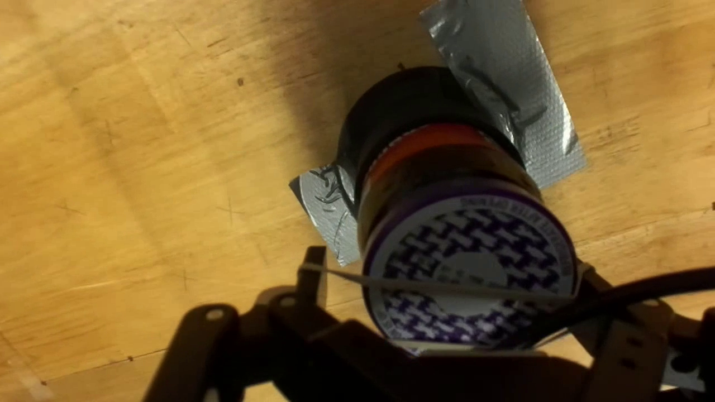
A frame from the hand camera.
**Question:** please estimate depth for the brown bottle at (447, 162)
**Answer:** Depth: 0.134 meters.

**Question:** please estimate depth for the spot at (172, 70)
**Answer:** Depth: 0.235 meters.

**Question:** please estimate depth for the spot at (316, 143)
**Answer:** Depth: 0.249 meters.

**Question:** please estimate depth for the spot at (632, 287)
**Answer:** Depth: 0.116 meters.

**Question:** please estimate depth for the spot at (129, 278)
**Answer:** Depth: 0.294 meters.

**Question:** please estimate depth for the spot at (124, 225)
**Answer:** Depth: 0.278 meters.

